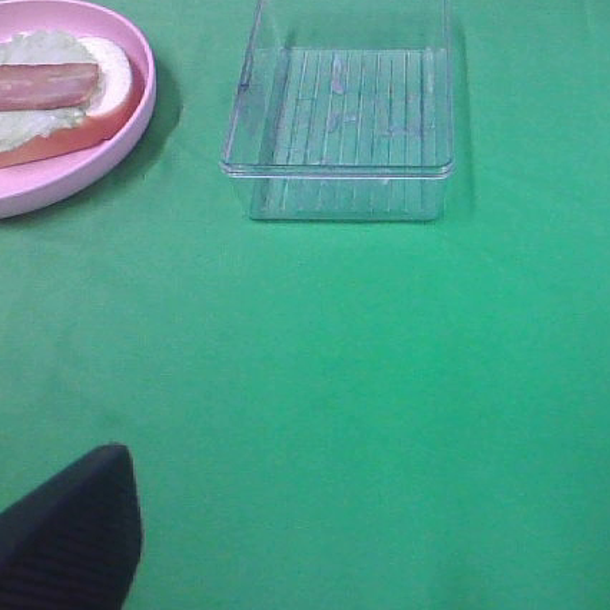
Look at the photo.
Question: gripper pushed 0.69 m where it points... still short of the plate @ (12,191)? Reply YES or NO.
Answer: NO.

Question: For alignment with the plate, would you move the gripper left or right?
Answer: Left.

